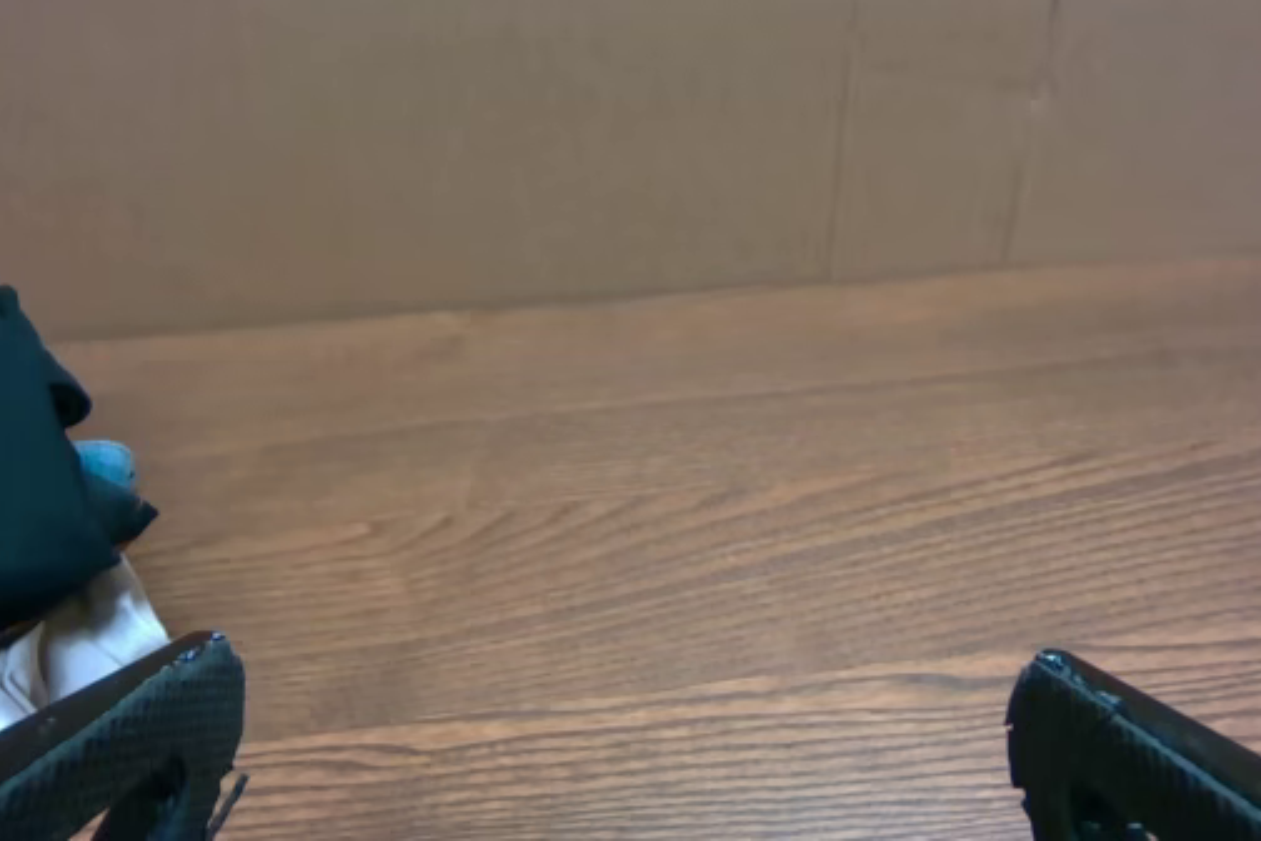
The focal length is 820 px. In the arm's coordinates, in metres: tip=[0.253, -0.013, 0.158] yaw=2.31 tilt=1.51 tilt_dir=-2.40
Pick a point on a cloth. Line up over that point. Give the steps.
Cloth: at (98, 632)
Going straight down, the gripper lands: below the image
Error right in the image ≈ -0.196 m
Error up in the image ≈ 0.142 m
Image right, in the arm's axes = (cos(yaw), sin(yaw)) = (cos(2.31), sin(2.31)) = (-0.674, 0.739)
Image up, in the arm's axes = (-sin(yaw), cos(yaw)) = (-0.739, -0.674)
Move = error right × image right + error up × image up = -0.196 × (-0.674, 0.739) + 0.142 × (-0.739, -0.674) = (0.027, -0.241) m
Target = tip + move = (0.253, -0.013) + (0.027, -0.241) = (0.280, -0.254) m
Distance to move = √(0.027² + (-0.241)²) = 0.243 m
Lined up before moving (within 0.02 m)? 0.243 ≥ 0.02, so no
